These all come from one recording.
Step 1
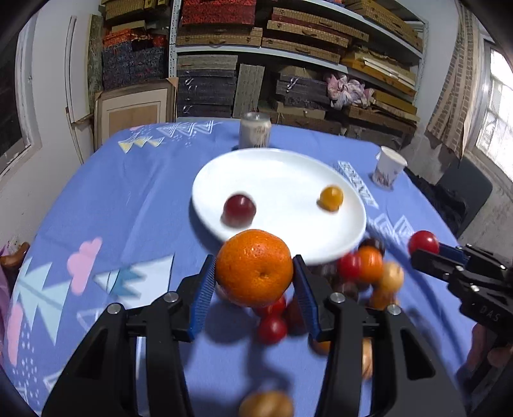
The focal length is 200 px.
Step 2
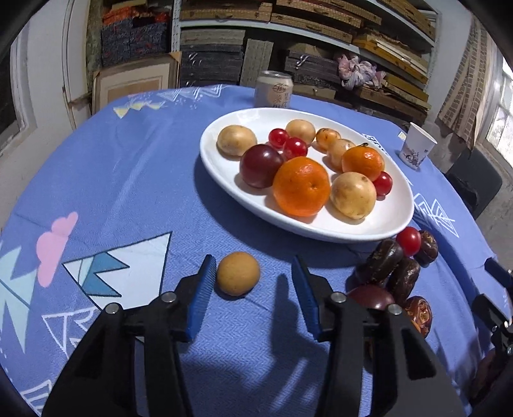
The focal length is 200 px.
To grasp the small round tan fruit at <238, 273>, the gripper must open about 3 cm.
